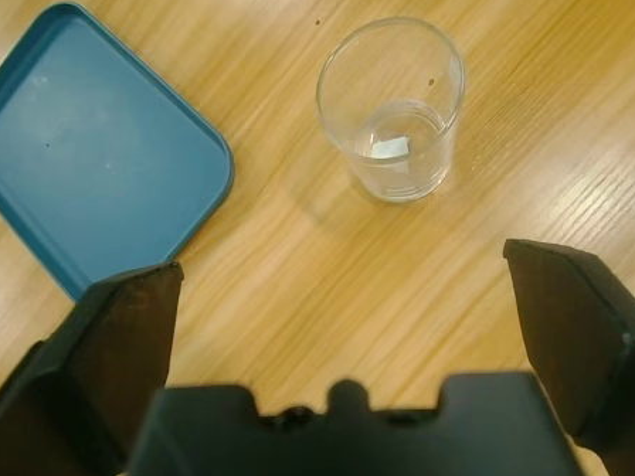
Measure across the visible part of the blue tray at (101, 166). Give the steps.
Actual span: about 17.3 cm
Edges: (16, 231), (159, 80)
Apparent span = sqrt((159 - 16)^2 + (231 - 80)^2) = 208 px
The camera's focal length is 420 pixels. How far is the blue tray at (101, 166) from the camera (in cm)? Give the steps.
Depth = focal length * actual span / apparent span = 420 * 17.3 / 208 = 34.9 cm
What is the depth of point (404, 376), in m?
0.278
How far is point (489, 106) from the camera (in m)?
0.274
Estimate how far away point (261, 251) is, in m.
0.305
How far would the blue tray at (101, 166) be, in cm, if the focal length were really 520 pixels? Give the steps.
Depth = focal length * actual span / apparent span = 520 * 17.3 / 208 = 43.2 cm
